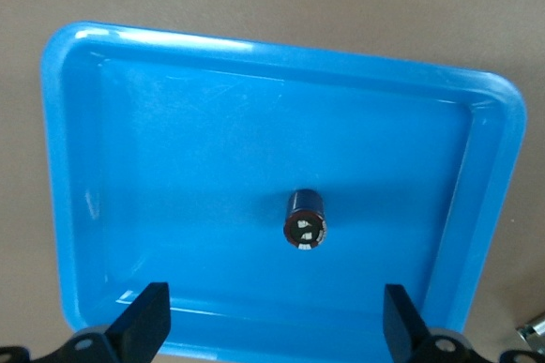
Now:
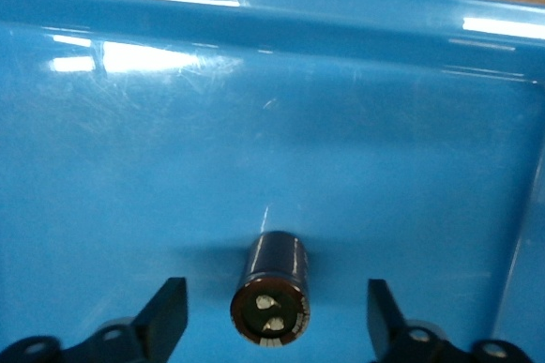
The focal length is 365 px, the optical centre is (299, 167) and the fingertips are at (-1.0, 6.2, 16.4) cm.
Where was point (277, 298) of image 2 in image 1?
[309, 222]
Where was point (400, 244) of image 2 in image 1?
[380, 193]
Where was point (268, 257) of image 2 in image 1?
[302, 201]
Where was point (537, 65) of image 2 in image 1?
[465, 97]
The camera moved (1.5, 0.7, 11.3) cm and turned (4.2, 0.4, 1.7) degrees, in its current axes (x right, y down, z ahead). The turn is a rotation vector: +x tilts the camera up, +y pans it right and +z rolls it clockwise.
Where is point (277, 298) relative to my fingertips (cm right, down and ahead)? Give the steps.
Match in image 1: (309, 222)
Lens distortion: small
With the camera's turn undone = (309, 222) rotated by (-4.2, -0.4, -1.7) degrees = (309, 249)
Shift in y = 249 - 298 = -49 px
Pixels from centre = 249 - 167 = 82 px
Depth = (focal length * move down - pixels from centre * move ahead) / shift = (365 * 0.7 - 82 * 11.3) / (-49) = (255.5 - 926.6) / (-49) = -671.1 / (-49) = 13.7 cm
Right of the camera = (x - centre x) * depth / focal length = (277 - 299) * 13.7 / 365 = -0.8 cm
Down from the camera = (y - centre y) * depth / focal length = (298 - 167) * 13.7 / 365 = 4.9 cm
From the fingertips = (right, down, depth) - fingertips = (-0.8, 4.9, 13.7) - (-1.0, 6.2, 16.4) = (0.2, -1.3, -2.7) cm
Between the fingers? maybe
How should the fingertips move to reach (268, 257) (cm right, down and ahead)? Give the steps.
Match in image 1: (302, 201)
Lens distortion: small
With the camera's turn undone = (302, 201) rotated by (-4.2, -0.4, -1.7) degrees = (301, 228)
Shift in x = 301 - 268 = 33 px
Pixels from centre = 301 - 299 = 2 px
Depth = (focal length * move right - pixels from centre * move ahead) / shift = (365 * 1.5 - 2 * 11.3) / 33 = (547.5 - 22.6) / 33 = 524.9 / 33 = 15.9 cm
Right of the camera = (x - centre x) * depth / focal length = (268 - 299) * 15.9 / 365 = -1.4 cm
Down from the camera = (y - centre y) * depth / focal length = (257 - 167) * 15.9 / 365 = 3.9 cm
From the fingertips = (right, down, depth) - fingertips = (-1.4, 3.9, 15.9) - (-1.0, 6.2, 16.4) = (-0.4, -2.3, -0.5) cm
Between the fingers? no
